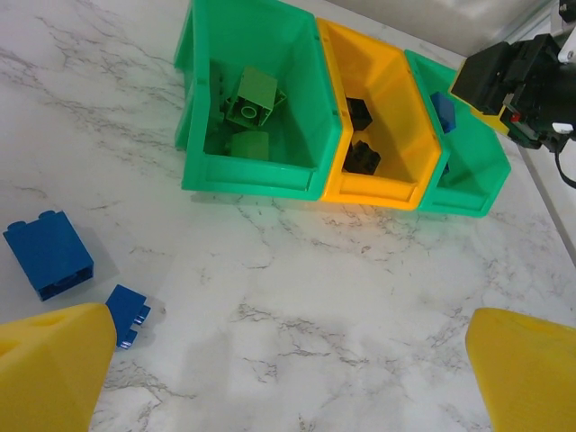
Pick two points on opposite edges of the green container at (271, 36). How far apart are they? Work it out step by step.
Physical size ≈ 12.3 cm
Edge pixels: (185, 99), (335, 99)
Size in the image = 335 - 185 = 150 px
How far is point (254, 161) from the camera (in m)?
0.274
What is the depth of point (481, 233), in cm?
46.1
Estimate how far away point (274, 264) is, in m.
0.300
